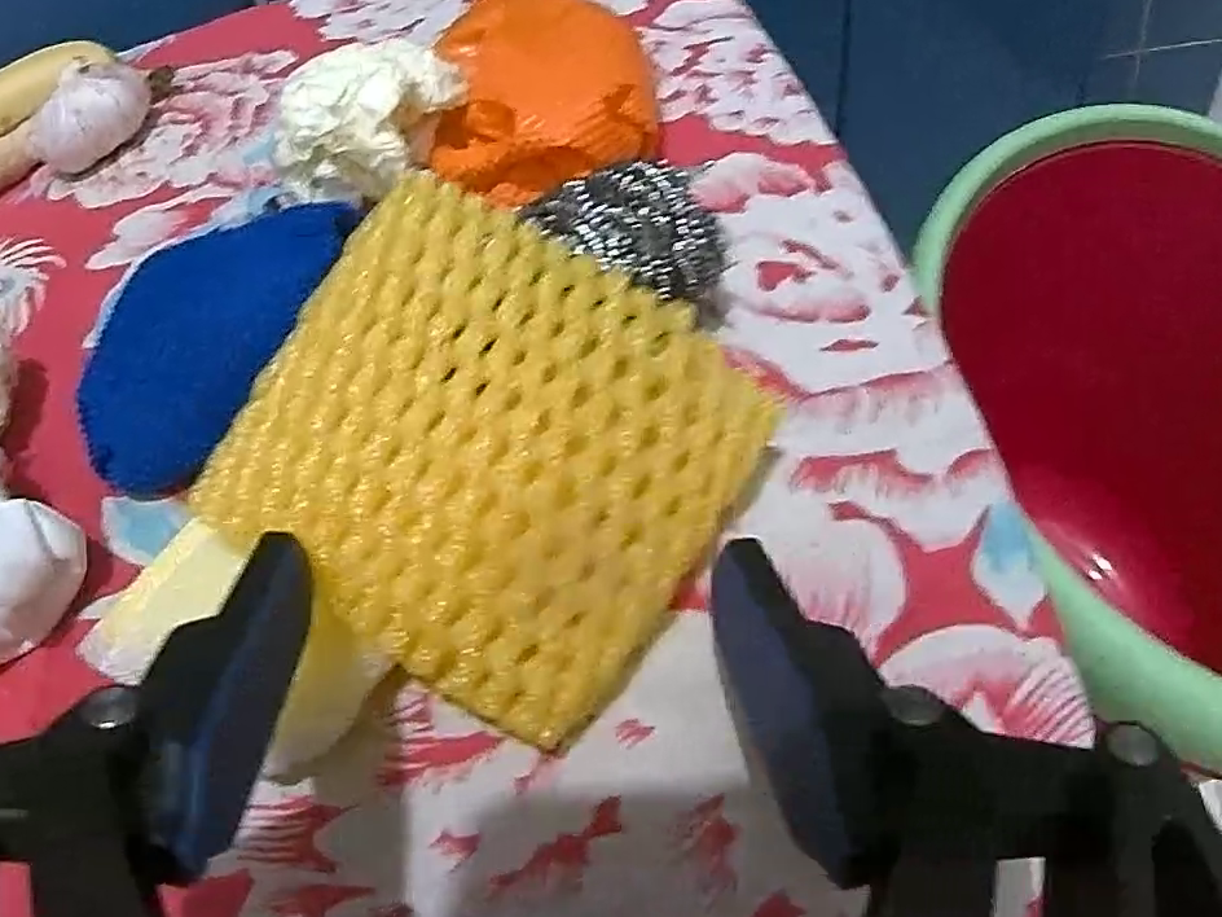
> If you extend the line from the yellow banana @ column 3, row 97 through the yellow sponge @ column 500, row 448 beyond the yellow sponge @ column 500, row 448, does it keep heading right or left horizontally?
Right
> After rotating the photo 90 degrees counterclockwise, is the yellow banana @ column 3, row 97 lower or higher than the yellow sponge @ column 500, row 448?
Lower
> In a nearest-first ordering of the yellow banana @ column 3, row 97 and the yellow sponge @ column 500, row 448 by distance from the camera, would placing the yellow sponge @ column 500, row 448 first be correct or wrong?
Correct
